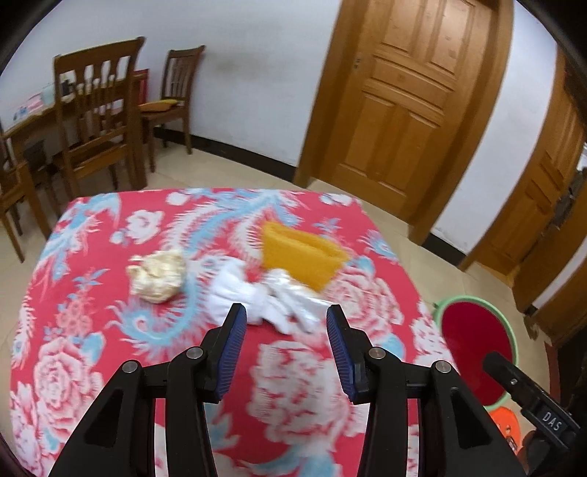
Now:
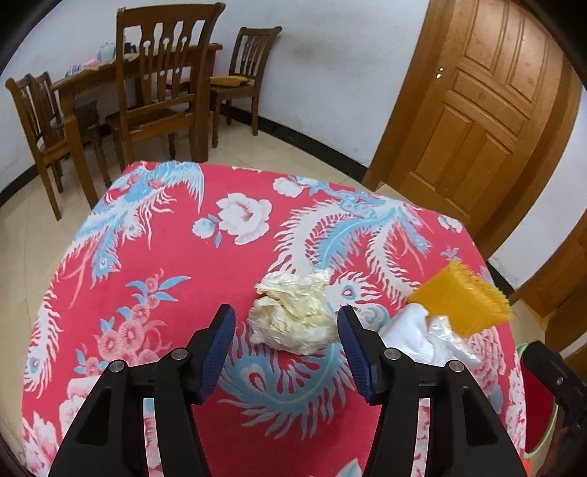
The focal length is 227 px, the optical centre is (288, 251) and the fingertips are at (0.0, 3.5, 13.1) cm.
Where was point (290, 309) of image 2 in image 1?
[148, 271]
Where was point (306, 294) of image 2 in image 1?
[159, 261]
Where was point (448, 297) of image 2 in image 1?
[274, 251]
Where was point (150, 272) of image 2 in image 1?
[86, 270]
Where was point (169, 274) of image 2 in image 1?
[97, 269]
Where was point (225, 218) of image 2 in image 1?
[131, 228]
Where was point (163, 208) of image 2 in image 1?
[94, 229]
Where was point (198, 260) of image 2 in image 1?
[113, 258]
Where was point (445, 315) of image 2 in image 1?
[279, 268]
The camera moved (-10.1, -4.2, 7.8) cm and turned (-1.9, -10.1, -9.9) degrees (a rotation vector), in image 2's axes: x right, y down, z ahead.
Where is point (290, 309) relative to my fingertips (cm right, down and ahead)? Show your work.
Same point in image 1: (148, 271)
Lens distortion: too large to triangulate
Depth ≈ 12.9 cm
Right of the camera = (x - centre x) * depth / focal length = (290 - 288) * 12.9 / 227 = 0.1 cm
Down from the camera = (y - centre y) * depth / focal length = (309 - 251) * 12.9 / 227 = 3.3 cm
Offset = (right, down, depth) - fingertips = (0.1, 3.3, 12.9) - (0.0, 3.5, 13.1) = (0.1, -0.2, -0.2) cm
Between the fingers? yes
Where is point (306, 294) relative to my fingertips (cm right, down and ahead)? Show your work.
Same point in image 1: (159, 261)
Lens distortion: too large to triangulate
Depth ≈ 14.1 cm
Right of the camera = (x - centre x) * depth / focal length = (306 - 288) * 14.1 / 227 = 1.1 cm
Down from the camera = (y - centre y) * depth / focal length = (294 - 251) * 14.1 / 227 = 2.7 cm
Offset = (right, down, depth) - fingertips = (1.1, 2.7, 14.1) - (0.0, 3.5, 13.1) = (1.1, -0.8, 1.0) cm
Between the fingers? maybe
